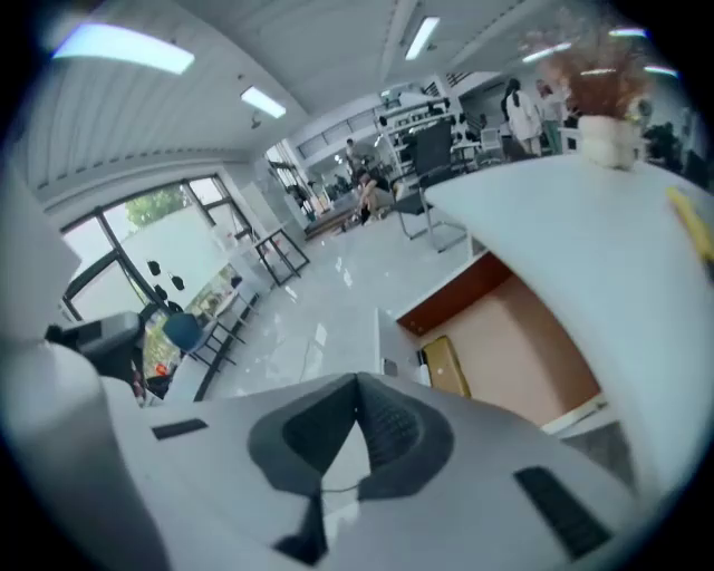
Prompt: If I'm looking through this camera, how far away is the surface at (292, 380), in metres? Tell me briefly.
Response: Close to 1.08m.

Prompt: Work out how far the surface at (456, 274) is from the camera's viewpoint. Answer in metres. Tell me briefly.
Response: 0.31m.

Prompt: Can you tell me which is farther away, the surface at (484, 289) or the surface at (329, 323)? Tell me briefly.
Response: My answer is the surface at (329, 323).

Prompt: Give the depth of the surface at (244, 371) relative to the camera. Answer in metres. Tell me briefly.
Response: 1.39m from the camera.

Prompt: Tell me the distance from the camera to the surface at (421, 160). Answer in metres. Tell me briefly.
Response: Close to 1.29m.

